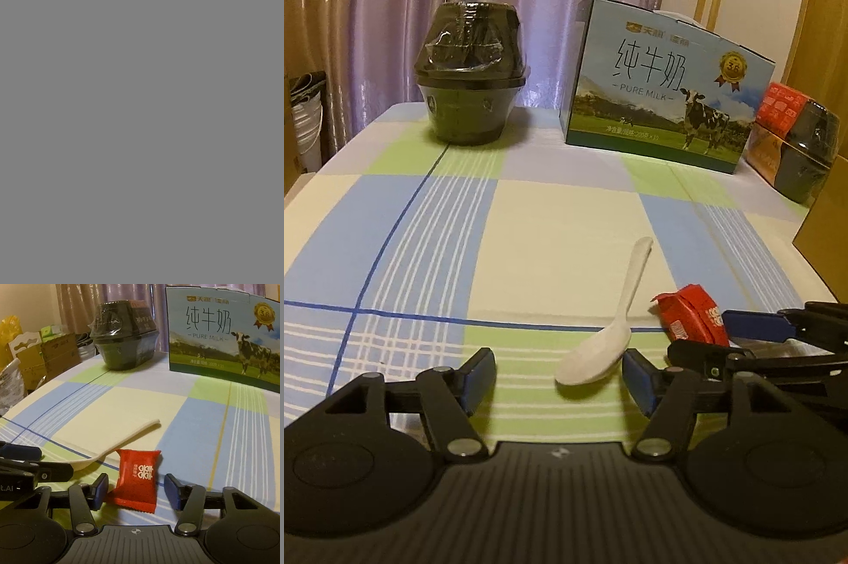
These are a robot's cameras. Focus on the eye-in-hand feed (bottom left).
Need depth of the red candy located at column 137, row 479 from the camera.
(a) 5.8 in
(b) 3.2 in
(a)
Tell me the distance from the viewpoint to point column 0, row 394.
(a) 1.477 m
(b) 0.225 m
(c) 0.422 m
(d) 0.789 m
(d)
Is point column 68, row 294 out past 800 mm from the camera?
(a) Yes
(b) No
(a)
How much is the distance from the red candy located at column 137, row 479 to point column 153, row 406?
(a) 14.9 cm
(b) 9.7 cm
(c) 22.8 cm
(a)
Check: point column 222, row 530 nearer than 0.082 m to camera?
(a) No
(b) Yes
(b)
